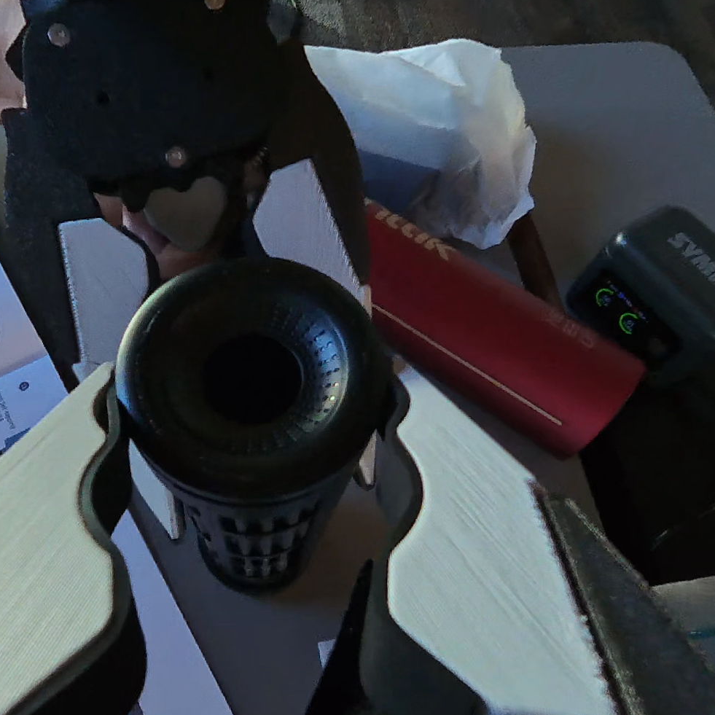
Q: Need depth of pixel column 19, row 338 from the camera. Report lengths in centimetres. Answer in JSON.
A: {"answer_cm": 29.6}
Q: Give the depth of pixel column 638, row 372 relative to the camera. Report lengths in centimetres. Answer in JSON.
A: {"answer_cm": 28.7}
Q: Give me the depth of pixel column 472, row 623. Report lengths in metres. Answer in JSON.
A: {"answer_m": 0.071}
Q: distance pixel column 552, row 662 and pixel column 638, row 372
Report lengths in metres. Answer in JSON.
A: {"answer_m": 0.241}
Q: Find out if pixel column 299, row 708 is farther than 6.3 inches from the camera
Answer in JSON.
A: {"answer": true}
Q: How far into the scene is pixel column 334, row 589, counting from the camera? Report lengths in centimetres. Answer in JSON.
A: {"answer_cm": 26.9}
